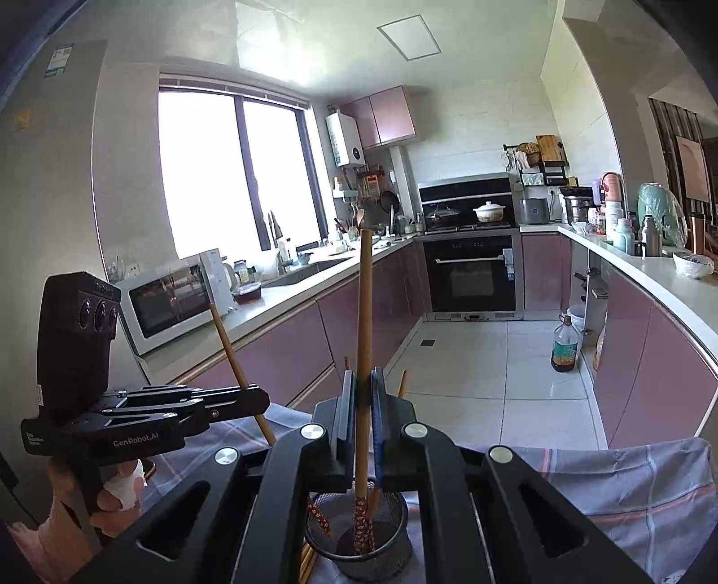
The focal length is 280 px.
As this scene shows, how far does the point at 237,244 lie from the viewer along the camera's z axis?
1.575 m

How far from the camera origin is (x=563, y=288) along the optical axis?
1.755 metres

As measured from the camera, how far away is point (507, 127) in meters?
1.894

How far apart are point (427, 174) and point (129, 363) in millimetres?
2772

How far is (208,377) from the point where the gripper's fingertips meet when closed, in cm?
73.1

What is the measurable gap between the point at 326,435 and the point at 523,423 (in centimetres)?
141.3

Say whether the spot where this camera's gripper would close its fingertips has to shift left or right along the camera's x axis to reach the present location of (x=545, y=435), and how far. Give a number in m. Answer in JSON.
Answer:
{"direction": "right", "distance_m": 0.868}

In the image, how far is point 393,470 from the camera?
2.61 inches

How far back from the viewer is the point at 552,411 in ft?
3.624

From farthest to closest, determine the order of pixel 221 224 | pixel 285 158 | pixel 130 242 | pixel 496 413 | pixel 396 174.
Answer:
pixel 396 174 > pixel 285 158 > pixel 221 224 > pixel 496 413 > pixel 130 242

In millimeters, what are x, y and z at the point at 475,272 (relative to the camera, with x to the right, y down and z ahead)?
(938, -320, 2115)

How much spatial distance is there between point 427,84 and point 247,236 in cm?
220.7

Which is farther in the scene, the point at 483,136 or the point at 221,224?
the point at 483,136

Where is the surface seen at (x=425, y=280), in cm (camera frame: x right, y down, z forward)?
(56.1, -26.9, 235.1)

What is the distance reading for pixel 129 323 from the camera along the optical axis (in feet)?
2.069

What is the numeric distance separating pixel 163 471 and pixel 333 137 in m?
2.615

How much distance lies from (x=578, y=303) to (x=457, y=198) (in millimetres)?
1411

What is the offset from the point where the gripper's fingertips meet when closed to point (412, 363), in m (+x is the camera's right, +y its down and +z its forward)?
(0.365, 0.331, 1.774)

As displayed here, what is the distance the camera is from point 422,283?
7.793 ft

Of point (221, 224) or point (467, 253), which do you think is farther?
point (467, 253)

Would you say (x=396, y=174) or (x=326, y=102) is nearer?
(x=326, y=102)

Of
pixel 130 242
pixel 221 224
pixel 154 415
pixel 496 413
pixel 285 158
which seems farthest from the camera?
pixel 285 158

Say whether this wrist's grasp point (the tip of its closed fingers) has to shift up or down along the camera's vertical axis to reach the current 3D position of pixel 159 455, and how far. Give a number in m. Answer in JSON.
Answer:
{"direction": "down", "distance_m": 0.240}

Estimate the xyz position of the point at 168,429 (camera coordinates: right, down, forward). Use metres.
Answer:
(-0.095, 0.058, 0.102)

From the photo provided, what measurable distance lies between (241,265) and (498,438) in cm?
162.7

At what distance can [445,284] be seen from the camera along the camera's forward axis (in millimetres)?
2280

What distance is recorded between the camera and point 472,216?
7.203ft
